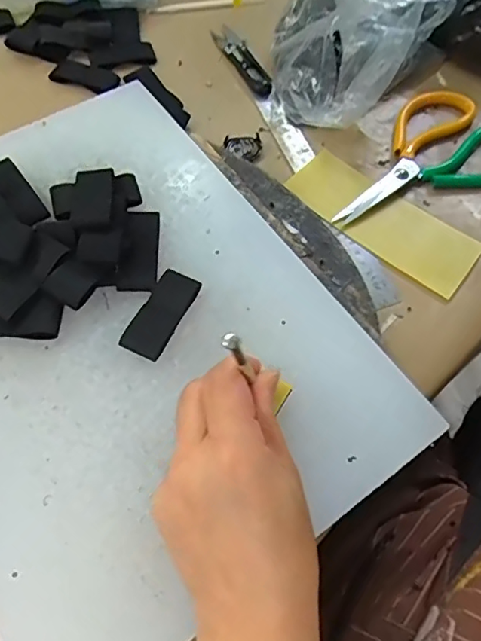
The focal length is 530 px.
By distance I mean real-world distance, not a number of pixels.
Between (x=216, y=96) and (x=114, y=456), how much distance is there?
34.8cm

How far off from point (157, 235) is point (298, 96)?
0.609 ft

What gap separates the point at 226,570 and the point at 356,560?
0.159 metres

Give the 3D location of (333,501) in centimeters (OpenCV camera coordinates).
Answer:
(5.1, 9.9, 29.2)

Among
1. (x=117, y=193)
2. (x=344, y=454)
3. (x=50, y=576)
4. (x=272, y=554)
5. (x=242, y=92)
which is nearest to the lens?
(x=272, y=554)

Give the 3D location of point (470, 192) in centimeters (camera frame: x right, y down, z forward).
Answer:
(19.3, -10.8, 44.6)

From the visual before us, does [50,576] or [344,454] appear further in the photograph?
[344,454]

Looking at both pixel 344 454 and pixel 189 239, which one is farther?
pixel 189 239

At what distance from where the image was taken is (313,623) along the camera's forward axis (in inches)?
8.92

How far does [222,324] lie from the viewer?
0.339m

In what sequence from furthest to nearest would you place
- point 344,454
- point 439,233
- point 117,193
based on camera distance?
point 439,233, point 117,193, point 344,454

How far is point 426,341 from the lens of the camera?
382 mm

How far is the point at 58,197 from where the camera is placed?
1.215 ft

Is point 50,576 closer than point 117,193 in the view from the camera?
Yes

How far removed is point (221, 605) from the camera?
0.739ft

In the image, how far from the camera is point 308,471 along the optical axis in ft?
0.980

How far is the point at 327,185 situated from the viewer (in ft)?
1.493

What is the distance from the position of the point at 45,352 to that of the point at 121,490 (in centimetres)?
9.7

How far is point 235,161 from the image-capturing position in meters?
0.432

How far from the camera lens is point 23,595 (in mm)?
262

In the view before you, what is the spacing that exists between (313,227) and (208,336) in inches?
5.13

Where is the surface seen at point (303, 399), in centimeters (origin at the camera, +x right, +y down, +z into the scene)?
(3.7, 4.7, 31.5)
